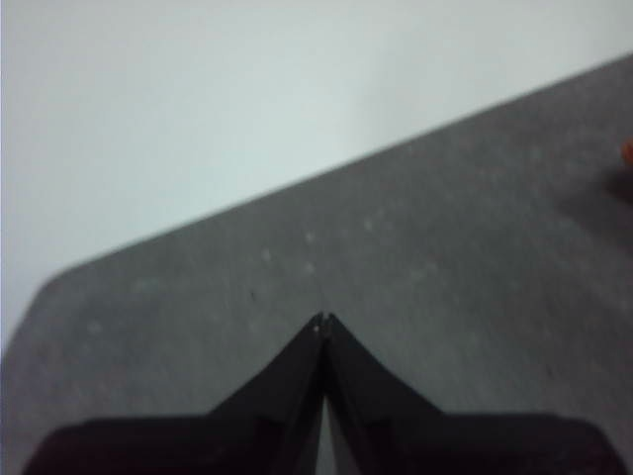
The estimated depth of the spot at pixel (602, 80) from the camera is 78.8 cm.
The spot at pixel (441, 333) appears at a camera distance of 42.0 cm.
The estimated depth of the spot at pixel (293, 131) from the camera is 75.5 cm.
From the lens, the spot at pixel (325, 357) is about 11.1 cm away.
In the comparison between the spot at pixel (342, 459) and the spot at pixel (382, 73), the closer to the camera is the spot at pixel (342, 459).
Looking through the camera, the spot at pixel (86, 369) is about 52.2 cm away.
